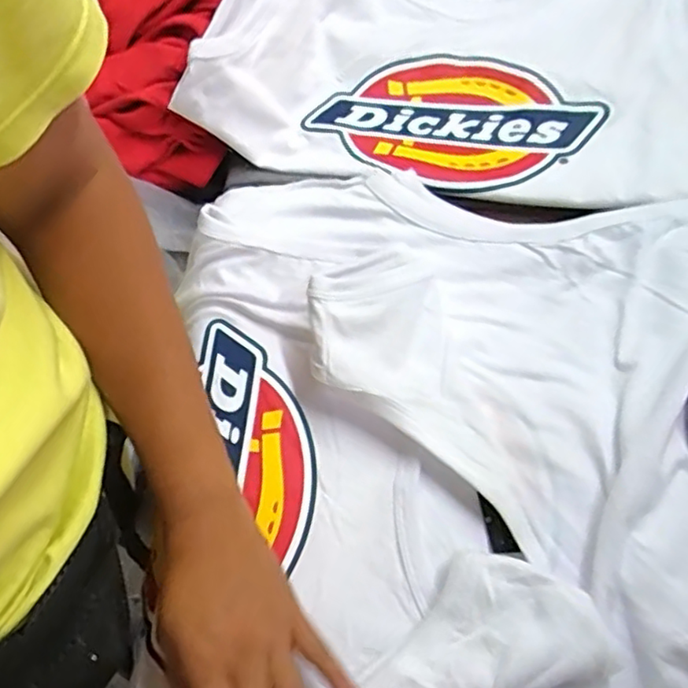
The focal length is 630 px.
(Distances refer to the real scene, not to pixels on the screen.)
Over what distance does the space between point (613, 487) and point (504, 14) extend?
48.5 centimetres

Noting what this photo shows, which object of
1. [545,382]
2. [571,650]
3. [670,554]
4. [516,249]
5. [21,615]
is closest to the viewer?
[21,615]

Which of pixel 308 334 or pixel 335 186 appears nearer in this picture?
pixel 308 334

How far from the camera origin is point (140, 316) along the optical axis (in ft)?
1.113

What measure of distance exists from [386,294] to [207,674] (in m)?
0.251

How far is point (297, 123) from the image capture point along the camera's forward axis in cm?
55.9

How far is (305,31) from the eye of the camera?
57.0 cm

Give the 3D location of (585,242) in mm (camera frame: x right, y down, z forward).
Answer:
(179, -76, 498)

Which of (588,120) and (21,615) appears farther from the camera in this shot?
(588,120)

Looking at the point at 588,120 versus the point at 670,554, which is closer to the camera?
the point at 670,554

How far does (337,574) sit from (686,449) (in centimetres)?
23.2

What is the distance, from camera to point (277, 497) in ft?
1.342

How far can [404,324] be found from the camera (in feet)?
1.408

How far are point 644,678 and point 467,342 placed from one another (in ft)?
0.750

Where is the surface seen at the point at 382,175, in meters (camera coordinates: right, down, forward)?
(0.028, -0.134, 0.509)

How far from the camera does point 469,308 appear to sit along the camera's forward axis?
488 millimetres

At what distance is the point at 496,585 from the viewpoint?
1.198ft

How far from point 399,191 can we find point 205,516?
297 mm

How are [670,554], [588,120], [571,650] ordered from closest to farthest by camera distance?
[571,650] < [670,554] < [588,120]

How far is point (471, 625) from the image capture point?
359mm

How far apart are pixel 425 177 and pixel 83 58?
0.325 metres

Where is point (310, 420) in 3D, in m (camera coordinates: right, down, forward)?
(-0.024, 0.053, 0.434)

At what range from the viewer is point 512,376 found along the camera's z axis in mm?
459
